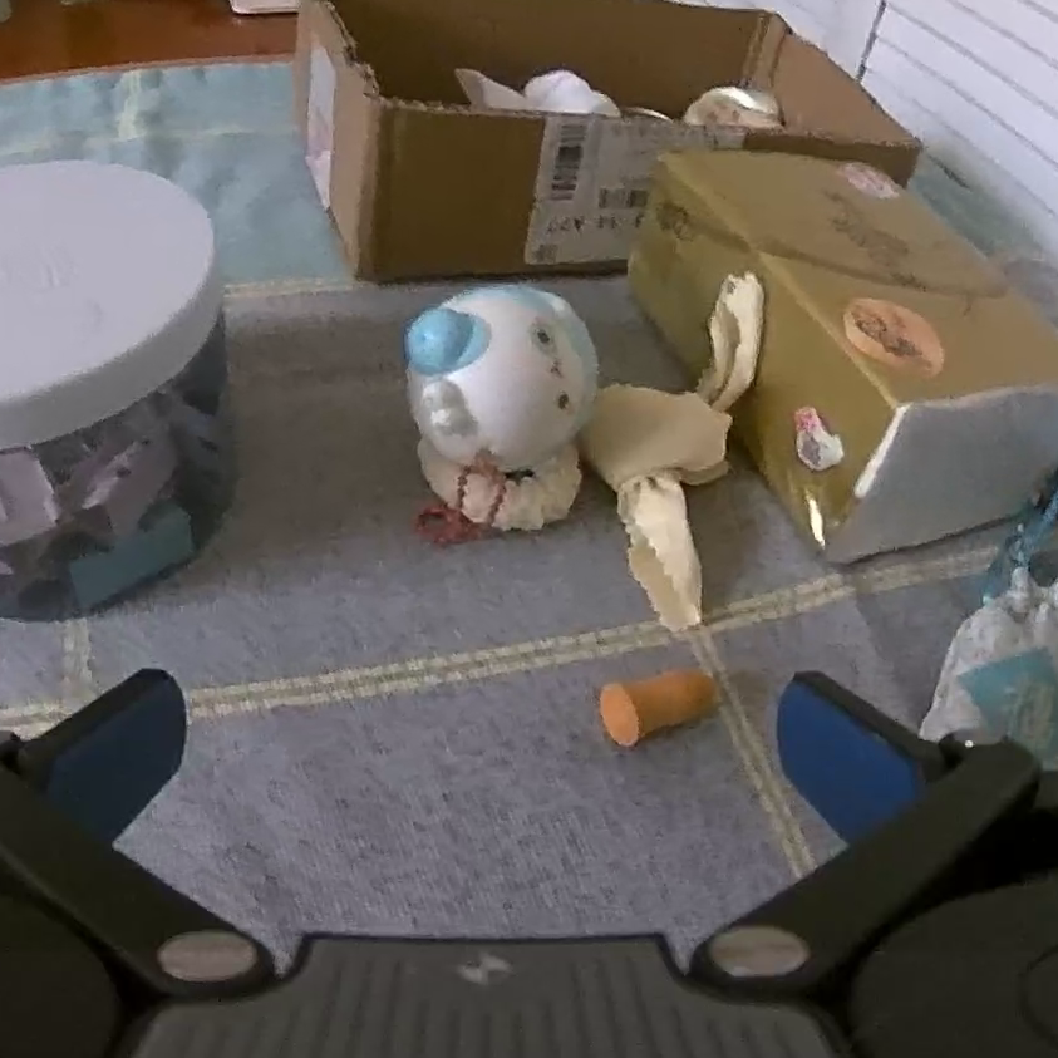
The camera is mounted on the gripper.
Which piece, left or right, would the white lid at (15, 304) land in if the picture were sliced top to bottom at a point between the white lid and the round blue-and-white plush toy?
left
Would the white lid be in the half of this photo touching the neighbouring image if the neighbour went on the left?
yes
